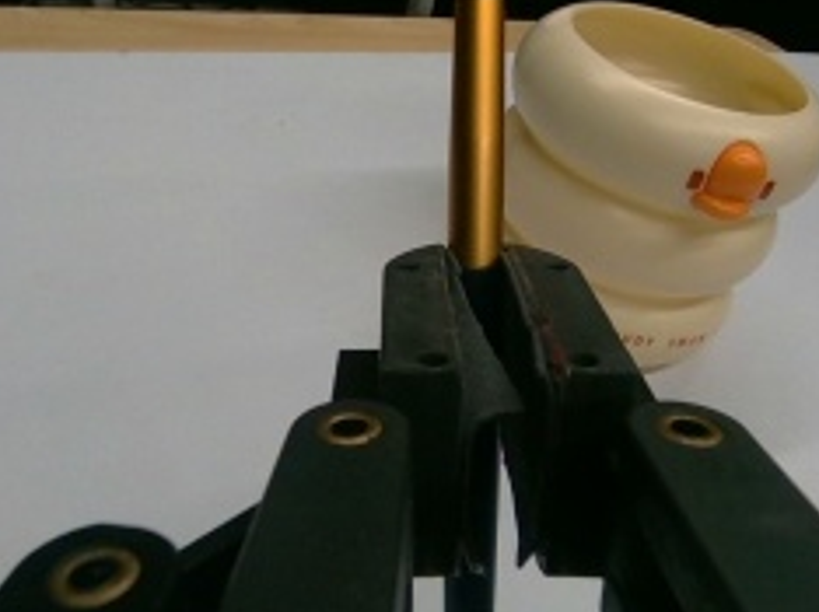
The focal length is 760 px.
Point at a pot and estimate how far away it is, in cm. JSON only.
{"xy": [663, 173], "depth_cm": 21.2}
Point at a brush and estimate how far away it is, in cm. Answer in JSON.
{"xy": [474, 120], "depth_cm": 10.6}
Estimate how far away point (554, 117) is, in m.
0.224
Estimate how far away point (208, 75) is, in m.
0.369
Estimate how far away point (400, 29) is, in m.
0.524
